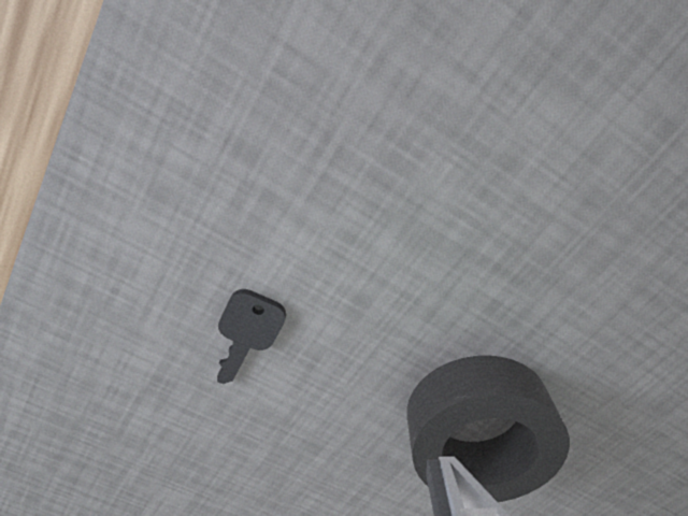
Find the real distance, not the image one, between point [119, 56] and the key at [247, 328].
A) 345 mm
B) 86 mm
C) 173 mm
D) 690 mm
B) 86 mm
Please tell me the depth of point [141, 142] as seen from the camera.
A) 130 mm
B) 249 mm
A) 130 mm
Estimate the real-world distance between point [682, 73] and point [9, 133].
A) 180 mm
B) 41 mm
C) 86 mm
A) 180 mm
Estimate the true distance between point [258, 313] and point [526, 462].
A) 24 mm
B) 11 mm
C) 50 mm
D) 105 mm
D) 105 mm
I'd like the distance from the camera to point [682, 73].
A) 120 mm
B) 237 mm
A) 120 mm
